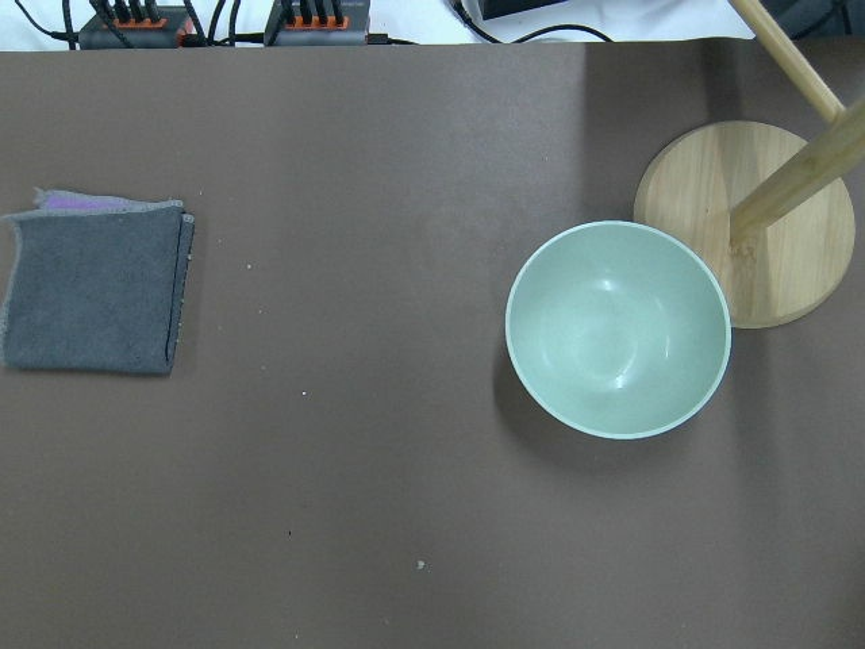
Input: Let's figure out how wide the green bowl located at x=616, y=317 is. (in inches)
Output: 5.3 in
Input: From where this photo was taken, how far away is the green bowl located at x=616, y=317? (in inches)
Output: 16.6 in
